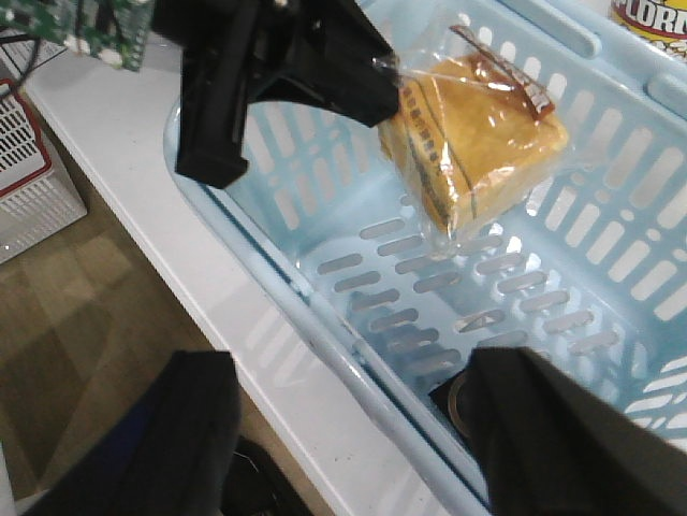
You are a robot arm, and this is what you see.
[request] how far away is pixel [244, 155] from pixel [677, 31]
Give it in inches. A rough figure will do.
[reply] roughly 14 inches
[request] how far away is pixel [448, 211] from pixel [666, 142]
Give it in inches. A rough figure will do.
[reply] roughly 5 inches
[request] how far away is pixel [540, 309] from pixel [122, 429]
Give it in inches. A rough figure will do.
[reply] roughly 15 inches
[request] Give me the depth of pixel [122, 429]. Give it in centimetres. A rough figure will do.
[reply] roughly 8 centimetres
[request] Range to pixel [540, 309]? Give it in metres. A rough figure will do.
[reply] roughly 0.40 metres
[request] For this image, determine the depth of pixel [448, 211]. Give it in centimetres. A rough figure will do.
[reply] roughly 25 centimetres
